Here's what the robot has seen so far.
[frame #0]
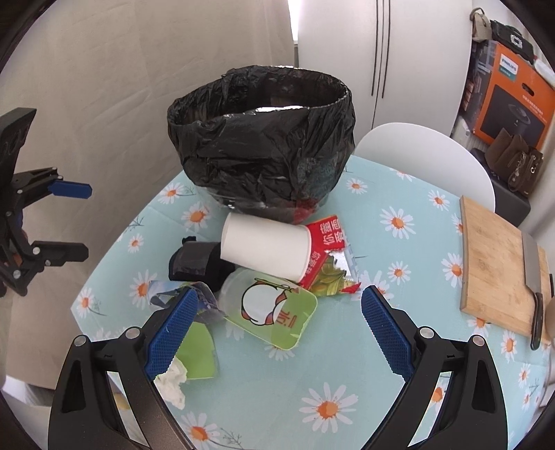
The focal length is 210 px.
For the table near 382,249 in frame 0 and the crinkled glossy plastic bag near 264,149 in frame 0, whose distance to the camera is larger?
The table.
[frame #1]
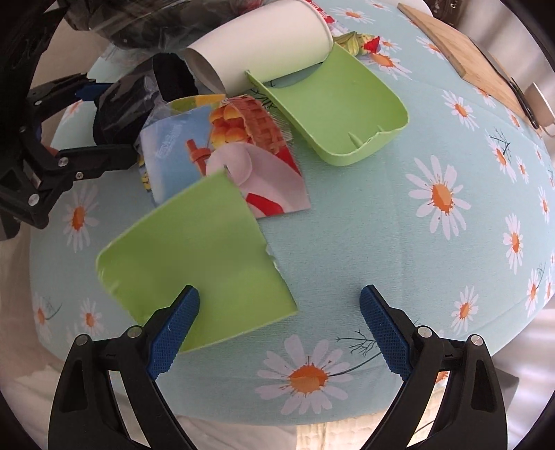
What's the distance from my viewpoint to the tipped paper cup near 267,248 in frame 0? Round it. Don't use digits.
Twenty-two centimetres.
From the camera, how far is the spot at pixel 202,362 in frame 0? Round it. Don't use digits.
Twenty centimetres.
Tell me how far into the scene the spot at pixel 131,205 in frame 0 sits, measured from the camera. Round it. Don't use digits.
Fifty-four centimetres.
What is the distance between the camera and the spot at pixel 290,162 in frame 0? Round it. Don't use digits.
Nineteen centimetres.
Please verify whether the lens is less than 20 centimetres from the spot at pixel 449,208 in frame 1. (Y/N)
Y.
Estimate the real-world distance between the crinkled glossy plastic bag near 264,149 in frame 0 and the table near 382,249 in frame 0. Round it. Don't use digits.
Twenty-two centimetres.
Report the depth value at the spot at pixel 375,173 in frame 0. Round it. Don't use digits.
Thirty-eight centimetres.
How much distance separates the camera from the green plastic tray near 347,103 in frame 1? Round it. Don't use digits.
Twelve centimetres.
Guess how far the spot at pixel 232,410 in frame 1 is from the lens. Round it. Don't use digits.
Ten centimetres.
